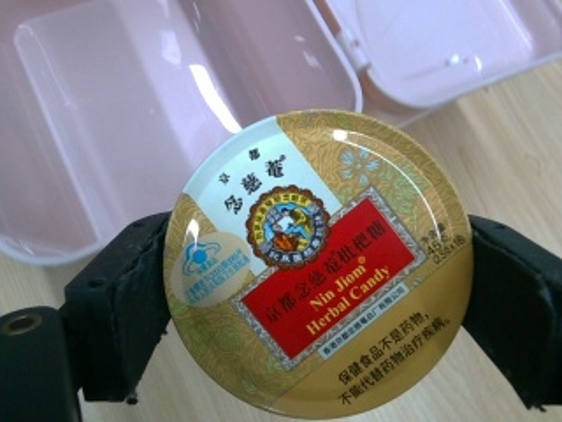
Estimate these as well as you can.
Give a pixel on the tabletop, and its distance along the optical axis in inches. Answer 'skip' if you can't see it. (x=555, y=192), 12.8 inches
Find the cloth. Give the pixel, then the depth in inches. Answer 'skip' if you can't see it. skip
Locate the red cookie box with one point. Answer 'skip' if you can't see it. skip
